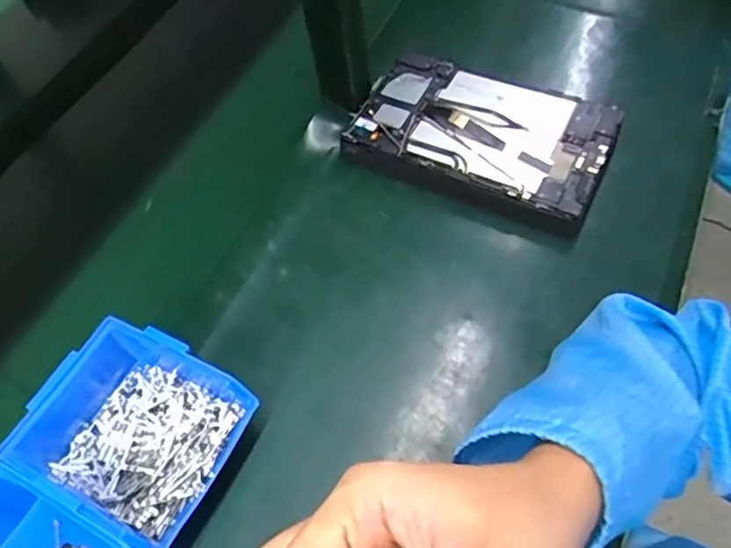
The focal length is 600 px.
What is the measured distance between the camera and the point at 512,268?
534mm

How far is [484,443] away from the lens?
0.294 m

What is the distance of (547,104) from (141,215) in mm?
421

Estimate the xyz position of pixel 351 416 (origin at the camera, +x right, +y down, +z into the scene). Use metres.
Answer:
(-0.011, 0.111, 0.462)

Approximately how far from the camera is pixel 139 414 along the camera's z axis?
0.457 m

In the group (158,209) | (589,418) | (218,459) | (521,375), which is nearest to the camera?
(589,418)

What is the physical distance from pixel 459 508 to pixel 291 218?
0.394 m

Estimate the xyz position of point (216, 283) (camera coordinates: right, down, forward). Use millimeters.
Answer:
(-137, 8, 548)

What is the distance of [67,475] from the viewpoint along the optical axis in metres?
0.440

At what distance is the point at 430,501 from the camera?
212 millimetres

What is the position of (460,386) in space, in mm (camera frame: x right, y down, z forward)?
(76, 90, 475)

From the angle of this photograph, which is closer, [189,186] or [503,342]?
[503,342]

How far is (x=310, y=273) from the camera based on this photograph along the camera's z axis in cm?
53.9

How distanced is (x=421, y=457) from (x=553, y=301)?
0.181 m

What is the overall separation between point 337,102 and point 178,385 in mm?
329

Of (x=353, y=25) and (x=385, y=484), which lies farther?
(x=353, y=25)

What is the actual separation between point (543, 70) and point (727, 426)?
1.523ft

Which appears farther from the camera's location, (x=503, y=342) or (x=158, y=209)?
(x=158, y=209)

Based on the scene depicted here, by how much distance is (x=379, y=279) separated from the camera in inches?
20.95

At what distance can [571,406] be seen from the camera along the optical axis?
28.1 centimetres

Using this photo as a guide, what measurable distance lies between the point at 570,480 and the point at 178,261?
435mm

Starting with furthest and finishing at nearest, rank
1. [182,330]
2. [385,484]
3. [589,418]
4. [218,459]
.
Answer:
1. [182,330]
2. [218,459]
3. [589,418]
4. [385,484]

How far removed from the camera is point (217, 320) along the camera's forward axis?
0.532 meters
